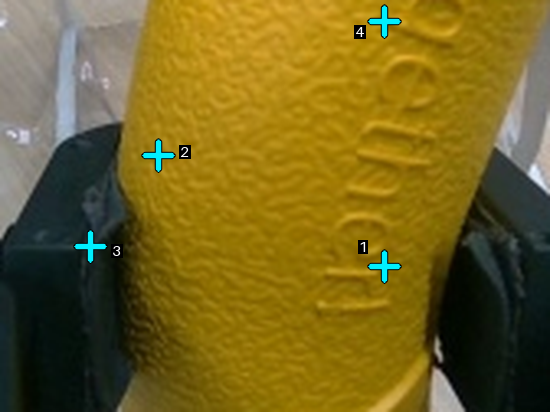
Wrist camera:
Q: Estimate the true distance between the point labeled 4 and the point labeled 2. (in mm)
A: 27 millimetres
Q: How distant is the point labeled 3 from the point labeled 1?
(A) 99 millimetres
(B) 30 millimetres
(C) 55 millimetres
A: B
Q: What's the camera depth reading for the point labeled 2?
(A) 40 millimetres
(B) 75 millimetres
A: B
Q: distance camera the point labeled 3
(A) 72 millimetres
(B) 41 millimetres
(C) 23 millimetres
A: A
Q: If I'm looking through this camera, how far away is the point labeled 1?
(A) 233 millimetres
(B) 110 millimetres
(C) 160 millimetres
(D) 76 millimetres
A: D
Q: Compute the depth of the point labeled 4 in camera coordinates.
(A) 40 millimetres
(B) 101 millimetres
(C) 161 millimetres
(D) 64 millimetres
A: D
